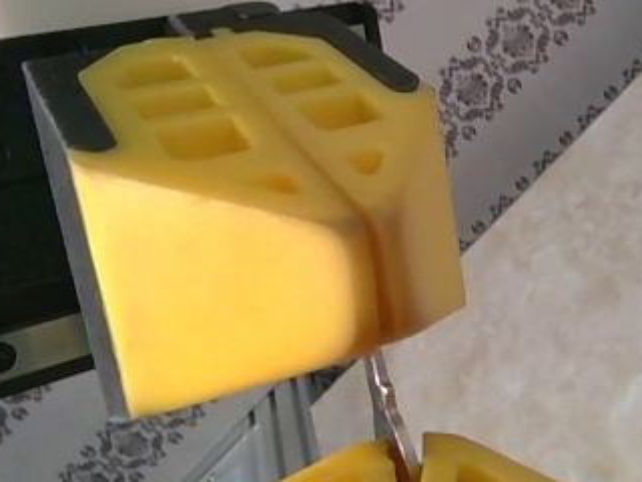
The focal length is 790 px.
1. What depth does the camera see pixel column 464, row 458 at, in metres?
approximately 0.085 m
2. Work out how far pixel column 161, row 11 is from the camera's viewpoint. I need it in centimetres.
approximately 14.9 cm
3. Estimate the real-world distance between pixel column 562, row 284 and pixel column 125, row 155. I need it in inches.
approximately 20.0 in
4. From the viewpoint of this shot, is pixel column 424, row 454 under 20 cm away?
yes
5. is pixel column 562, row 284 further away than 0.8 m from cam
no
